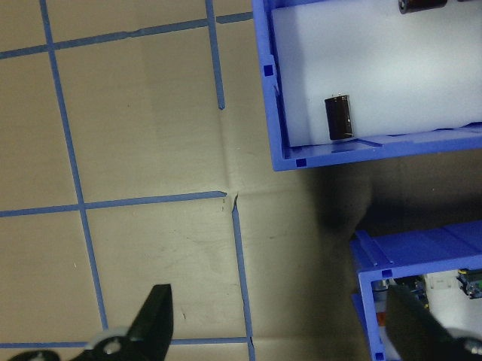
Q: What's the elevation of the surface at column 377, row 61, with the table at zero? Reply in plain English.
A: The surface at column 377, row 61 is 0.018 metres above the table.
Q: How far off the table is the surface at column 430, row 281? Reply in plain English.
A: The surface at column 430, row 281 is 0.053 metres above the table.
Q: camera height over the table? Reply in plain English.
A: The lens's height over the table is 0.494 metres.
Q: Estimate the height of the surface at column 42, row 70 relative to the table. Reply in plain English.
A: Relative to the table, the height of the surface at column 42, row 70 is 0.000 metres.
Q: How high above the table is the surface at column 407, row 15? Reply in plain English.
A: Measured up from the table, the surface at column 407, row 15 is at 0.017 metres.
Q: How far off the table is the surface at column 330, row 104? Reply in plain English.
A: Relative to the table, the height of the surface at column 330, row 104 is 0.036 metres.
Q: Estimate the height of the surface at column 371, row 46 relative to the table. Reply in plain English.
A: Relative to the table, the height of the surface at column 371, row 46 is 0.018 metres.
